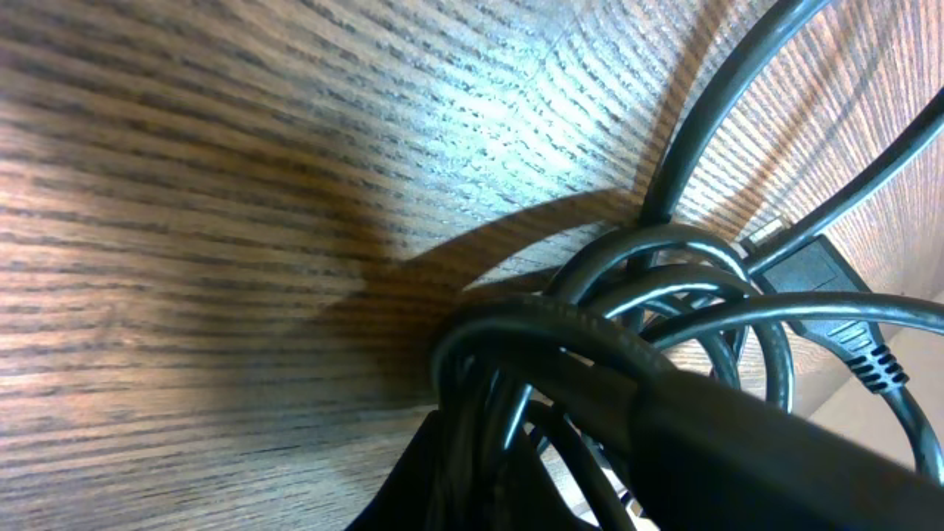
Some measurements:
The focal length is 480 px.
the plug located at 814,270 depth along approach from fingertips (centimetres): 6.0
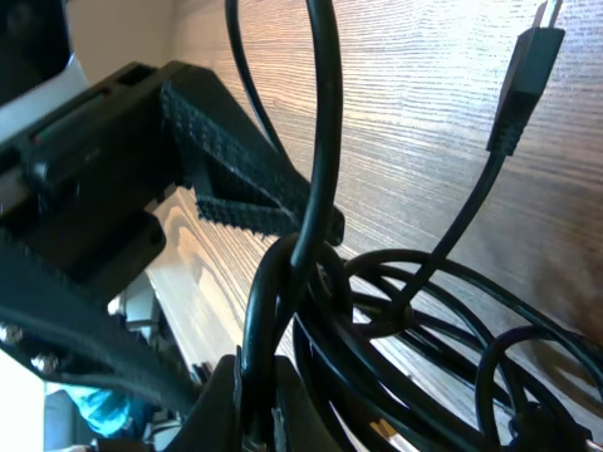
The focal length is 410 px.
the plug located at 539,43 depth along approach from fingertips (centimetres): 7.2
